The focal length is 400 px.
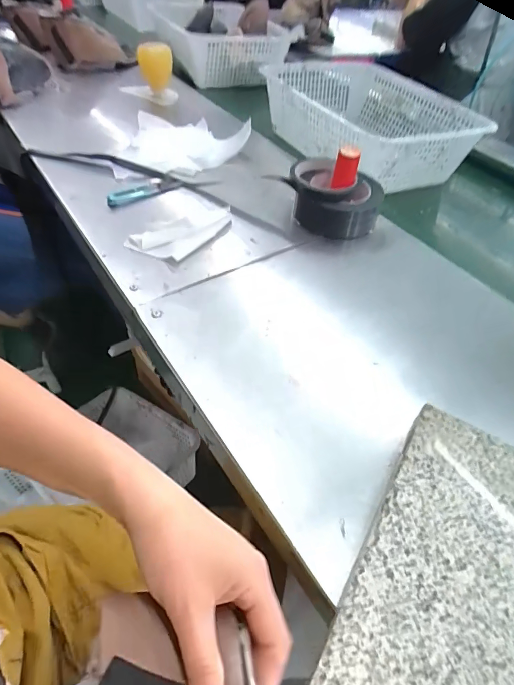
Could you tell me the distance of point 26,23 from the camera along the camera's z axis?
97.0 centimetres

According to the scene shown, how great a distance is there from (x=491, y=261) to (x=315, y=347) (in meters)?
0.605

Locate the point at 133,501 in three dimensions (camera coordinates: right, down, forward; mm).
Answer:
(-68, 88, 223)

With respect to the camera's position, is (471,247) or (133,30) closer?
(471,247)

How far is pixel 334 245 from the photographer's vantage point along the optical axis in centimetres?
56.3

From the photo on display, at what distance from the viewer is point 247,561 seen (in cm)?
22.4

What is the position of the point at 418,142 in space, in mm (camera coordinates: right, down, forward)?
(256, -318, 639)

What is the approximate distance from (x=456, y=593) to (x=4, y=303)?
102.0cm

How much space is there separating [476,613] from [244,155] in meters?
0.701

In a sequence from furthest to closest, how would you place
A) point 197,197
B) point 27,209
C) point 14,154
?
point 14,154
point 27,209
point 197,197

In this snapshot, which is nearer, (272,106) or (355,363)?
(355,363)

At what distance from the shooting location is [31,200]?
0.913 metres

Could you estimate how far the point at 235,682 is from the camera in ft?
0.689

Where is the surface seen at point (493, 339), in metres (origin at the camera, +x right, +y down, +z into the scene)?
(0.280, -0.004, 0.476)

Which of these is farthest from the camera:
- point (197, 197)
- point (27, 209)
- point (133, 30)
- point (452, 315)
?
point (133, 30)

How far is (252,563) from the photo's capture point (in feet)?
0.735

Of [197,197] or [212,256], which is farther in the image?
[197,197]

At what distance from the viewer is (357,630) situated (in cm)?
25.4

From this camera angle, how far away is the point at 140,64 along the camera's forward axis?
3.100 ft

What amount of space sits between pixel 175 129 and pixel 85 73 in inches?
17.75

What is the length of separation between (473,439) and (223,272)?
325 millimetres

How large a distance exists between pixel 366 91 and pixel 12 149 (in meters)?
1.077

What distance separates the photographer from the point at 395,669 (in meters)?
0.242
